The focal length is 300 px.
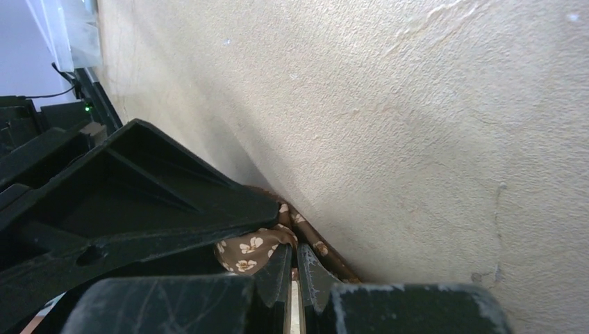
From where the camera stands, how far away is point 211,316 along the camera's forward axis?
0.031m

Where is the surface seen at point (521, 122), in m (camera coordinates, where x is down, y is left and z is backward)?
(-0.012, -0.055, -0.074)

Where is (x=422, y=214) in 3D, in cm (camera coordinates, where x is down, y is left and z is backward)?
(1.5, -4.2, -10.3)

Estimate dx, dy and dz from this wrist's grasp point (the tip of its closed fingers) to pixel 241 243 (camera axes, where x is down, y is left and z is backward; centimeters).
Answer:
(0.0, 2.6, -0.2)

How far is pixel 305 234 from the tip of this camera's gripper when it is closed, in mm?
7

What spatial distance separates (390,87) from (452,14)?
0.026 metres

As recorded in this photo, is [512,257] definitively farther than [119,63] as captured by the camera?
No

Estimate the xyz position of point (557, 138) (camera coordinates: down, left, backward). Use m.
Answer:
(-0.008, -0.061, -0.070)

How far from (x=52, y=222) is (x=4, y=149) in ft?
1.191

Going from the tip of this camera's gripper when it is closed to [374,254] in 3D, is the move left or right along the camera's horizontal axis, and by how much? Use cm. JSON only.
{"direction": "right", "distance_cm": 3.3}

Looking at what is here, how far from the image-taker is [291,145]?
144mm

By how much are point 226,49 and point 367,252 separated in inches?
4.91

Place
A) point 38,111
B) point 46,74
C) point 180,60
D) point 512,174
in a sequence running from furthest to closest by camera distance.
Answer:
point 46,74 → point 38,111 → point 180,60 → point 512,174

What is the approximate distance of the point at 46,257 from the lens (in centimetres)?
9.0

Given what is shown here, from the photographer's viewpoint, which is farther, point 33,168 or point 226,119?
point 226,119

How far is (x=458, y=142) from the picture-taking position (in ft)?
0.286

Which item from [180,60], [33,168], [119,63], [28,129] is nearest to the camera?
[33,168]

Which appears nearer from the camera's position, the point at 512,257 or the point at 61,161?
the point at 512,257

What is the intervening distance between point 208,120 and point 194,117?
22mm

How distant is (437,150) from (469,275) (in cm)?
4.2

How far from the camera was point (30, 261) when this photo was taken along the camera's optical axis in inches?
3.46

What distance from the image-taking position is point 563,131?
2.71 inches

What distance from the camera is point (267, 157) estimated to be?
16.3 cm

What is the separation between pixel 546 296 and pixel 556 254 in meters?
0.014

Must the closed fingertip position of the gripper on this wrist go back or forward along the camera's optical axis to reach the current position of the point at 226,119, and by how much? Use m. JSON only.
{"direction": "forward", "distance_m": 0.037}

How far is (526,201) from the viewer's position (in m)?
0.079

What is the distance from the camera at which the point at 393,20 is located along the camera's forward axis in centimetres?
9.0
